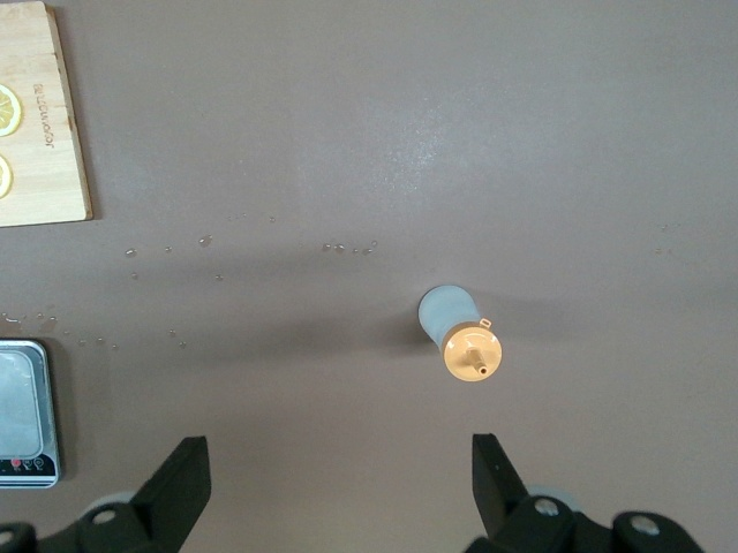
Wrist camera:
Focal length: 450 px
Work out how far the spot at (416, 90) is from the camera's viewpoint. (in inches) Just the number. 20.3
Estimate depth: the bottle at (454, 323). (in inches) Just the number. 17.1
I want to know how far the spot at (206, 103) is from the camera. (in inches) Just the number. 20.5
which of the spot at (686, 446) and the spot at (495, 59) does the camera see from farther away spot at (686, 446)
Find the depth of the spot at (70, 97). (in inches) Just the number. 20.4
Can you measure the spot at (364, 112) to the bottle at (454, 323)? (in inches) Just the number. 10.6
